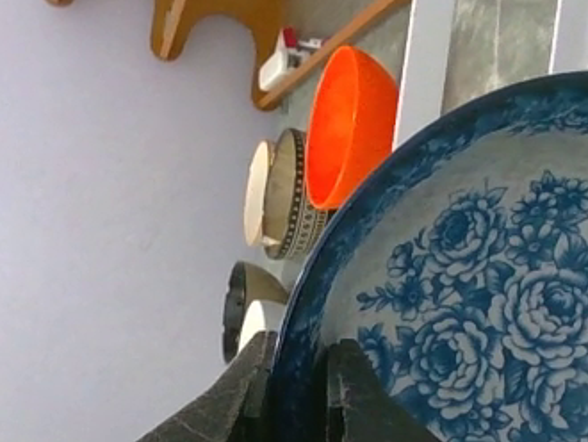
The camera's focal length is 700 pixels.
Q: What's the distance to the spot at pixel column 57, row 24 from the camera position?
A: Roughly 905 millimeters.
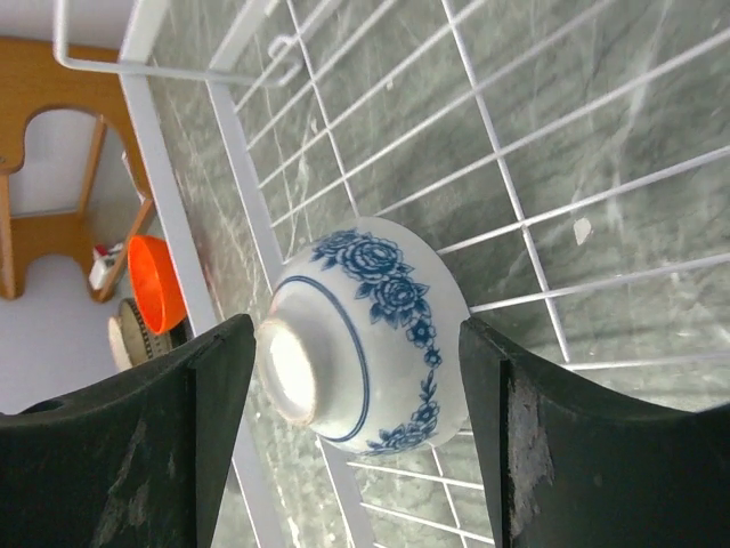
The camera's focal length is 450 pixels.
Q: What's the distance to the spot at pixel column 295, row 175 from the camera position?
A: Roughly 337 millimeters.
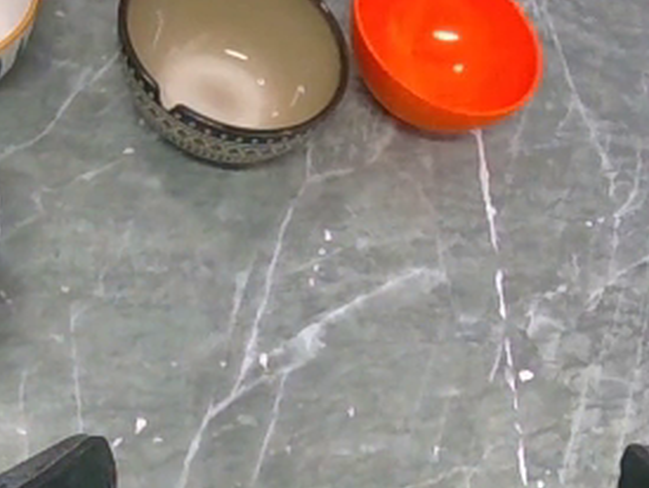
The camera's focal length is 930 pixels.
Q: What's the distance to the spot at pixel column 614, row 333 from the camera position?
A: Roughly 520 millimeters.
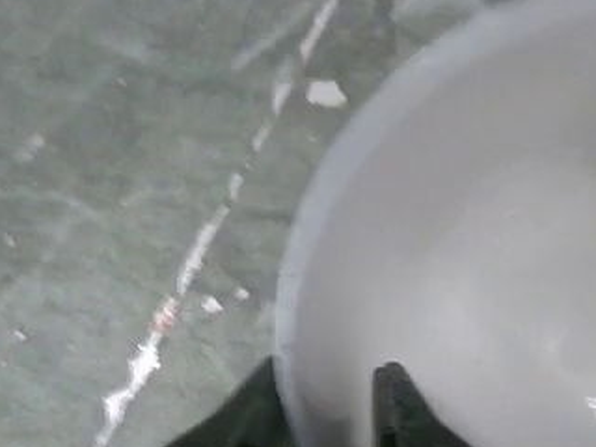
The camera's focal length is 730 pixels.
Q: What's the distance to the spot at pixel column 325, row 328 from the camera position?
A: Roughly 135 millimeters.
